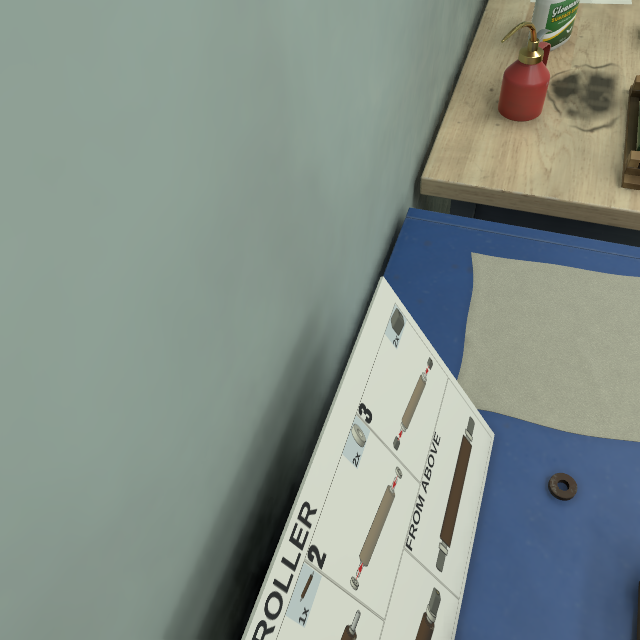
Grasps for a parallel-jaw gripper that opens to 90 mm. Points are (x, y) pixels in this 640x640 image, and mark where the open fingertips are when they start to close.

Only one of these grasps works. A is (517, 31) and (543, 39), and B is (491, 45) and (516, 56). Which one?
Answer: A

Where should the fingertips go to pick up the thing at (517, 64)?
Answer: [[522, 40], [554, 51]]

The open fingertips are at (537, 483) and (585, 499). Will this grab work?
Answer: Yes

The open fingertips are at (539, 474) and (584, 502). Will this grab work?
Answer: Yes

